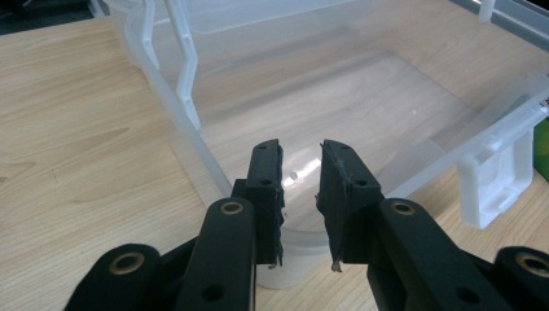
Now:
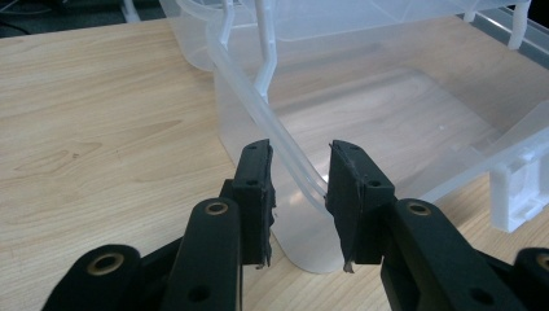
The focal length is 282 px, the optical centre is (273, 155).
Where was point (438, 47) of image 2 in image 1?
[410, 24]
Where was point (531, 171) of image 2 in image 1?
[505, 156]
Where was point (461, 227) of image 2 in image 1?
[436, 220]
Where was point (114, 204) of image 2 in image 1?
[48, 231]
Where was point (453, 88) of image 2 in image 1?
[427, 68]
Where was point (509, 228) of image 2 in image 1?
[481, 224]
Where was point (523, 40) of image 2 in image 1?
[493, 11]
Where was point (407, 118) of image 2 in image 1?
[377, 104]
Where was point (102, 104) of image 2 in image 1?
[37, 117]
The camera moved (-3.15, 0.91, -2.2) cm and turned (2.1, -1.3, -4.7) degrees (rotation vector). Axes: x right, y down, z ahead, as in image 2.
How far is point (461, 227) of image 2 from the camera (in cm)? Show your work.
Match in image 1: (436, 220)
Lens distortion: small
Without the rotation = (436, 220) rotated by (-2.1, 1.3, 4.7) degrees = (440, 246)
Shift in x = 440 − 461 = -21 px
Pixels from centre = 440 − 273 = 167 px
Depth = (focal length × move right − pixels from centre × move ahead) ÷ shift = (282 × (-3.15) − 167 × (-2.2)) ÷ (-21) = (-888.3 − (-367.4)) ÷ (-21) = -520.9 ÷ (-21) = 24.8 cm
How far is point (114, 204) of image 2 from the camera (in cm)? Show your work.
Match in image 1: (48, 231)
Lens distortion: small
Without the rotation = (48, 231) rotated by (-2.1, 1.3, 4.7) degrees = (50, 222)
Shift in x = 50 − 114 = -64 px
Pixels from centre = 50 − 273 = -223 px
Depth = (focal length × move right − pixels from centre × move ahead) ÷ shift = (282 × (-3.15) − (-223) × (-2.2)) ÷ (-64) = (-888.3 − 490.6) ÷ (-64) = -1378.9 ÷ (-64) = 21.5 cm
